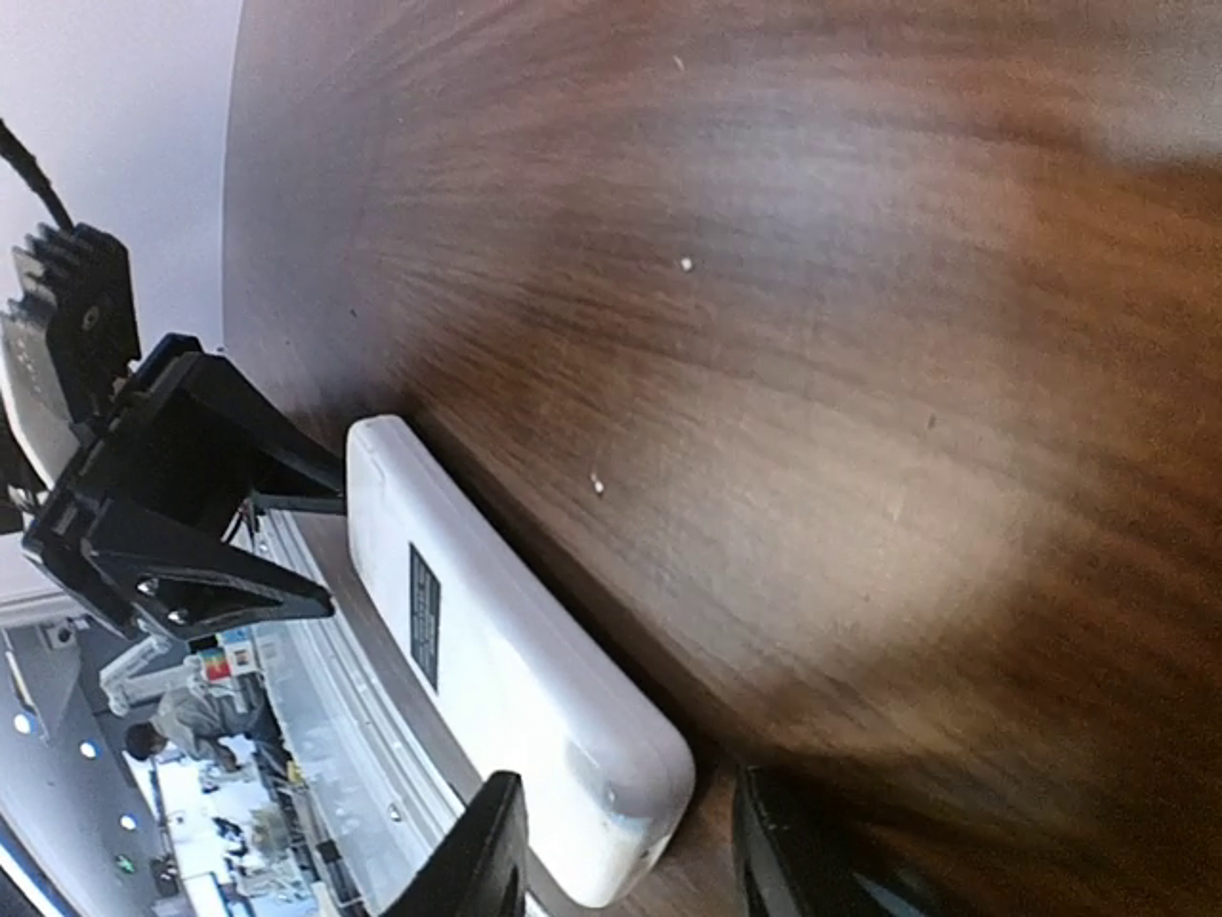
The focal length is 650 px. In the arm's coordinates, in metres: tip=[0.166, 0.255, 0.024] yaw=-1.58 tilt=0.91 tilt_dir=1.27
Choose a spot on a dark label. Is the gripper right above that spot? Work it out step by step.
Dark label: pixel (426, 587)
Going straight down, the gripper lands at: (631, 801)
Offset right in the picture ≈ -0.067 m
Offset up in the picture ≈ 0.017 m
Picture right, in the arm's axes = (cos(yaw), sin(yaw)) = (cos(-1.58), sin(-1.58)) = (-0.009, -1.000)
Picture up, in the arm's axes = (-sin(yaw), cos(yaw)) = (1.000, -0.009)
Move = offset right · picture right + offset up · picture up = -0.067 · (-0.009, -1.000) + 0.017 · (1.000, -0.009) = (0.018, 0.067) m
New position = tip + move = (0.166, 0.255) + (0.018, 0.067) = (0.184, 0.322) m
Length of the move = √(0.018² + 0.067²) = 0.069 m
Lined up (within 0.02 m)? 0.069 ≥ 0.02, so no
